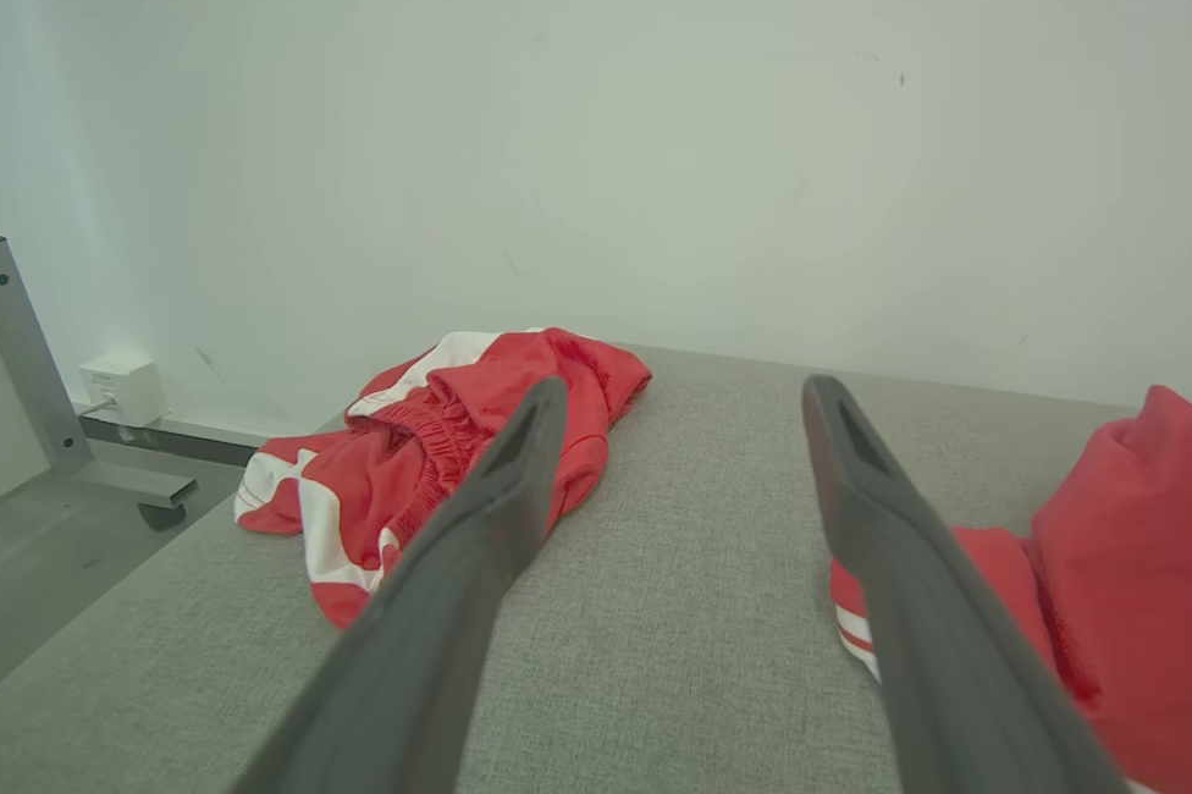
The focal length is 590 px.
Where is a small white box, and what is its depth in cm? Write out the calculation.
Pixel: (122, 390)
Endpoints: (113, 354), (138, 426)
Size in the image = √((138 - 113)² + (426 - 354)²) = 76 px
True size ≈ 10.5 cm
Depth = focal length × true size / size in the image = 590 × 10.5 / 76 = 81.5 cm
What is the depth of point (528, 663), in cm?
23.6
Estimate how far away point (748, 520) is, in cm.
30.7
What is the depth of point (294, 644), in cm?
24.1
